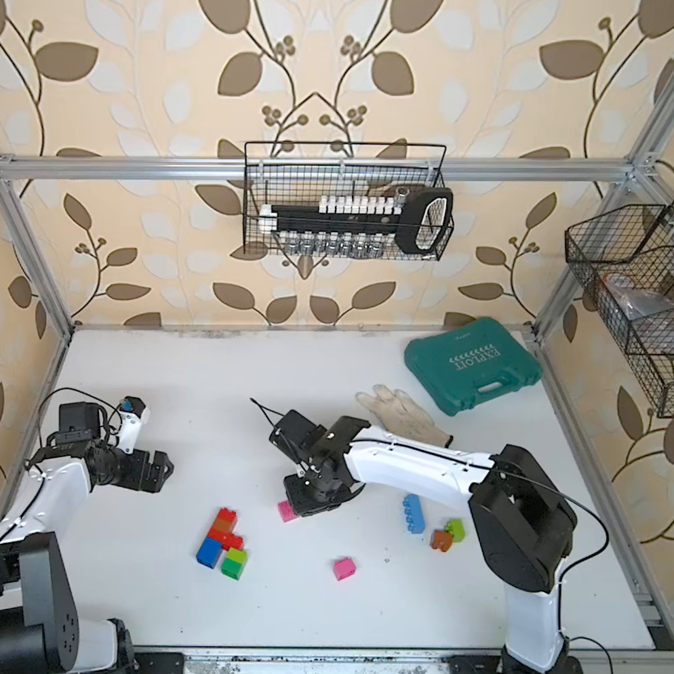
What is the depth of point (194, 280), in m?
1.156
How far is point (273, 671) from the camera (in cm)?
76.8
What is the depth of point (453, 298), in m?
1.190
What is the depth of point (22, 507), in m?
0.520
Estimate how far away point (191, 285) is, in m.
1.166
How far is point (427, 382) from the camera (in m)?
1.079
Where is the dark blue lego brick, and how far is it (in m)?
(209, 552), 0.879 m
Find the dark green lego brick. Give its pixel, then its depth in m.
(231, 568), 0.845 m
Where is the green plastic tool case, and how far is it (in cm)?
(461, 364), 109.0 cm
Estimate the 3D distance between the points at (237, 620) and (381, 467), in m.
0.663
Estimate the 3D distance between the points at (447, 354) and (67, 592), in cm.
90.1
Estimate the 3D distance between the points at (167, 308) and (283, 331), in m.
0.291
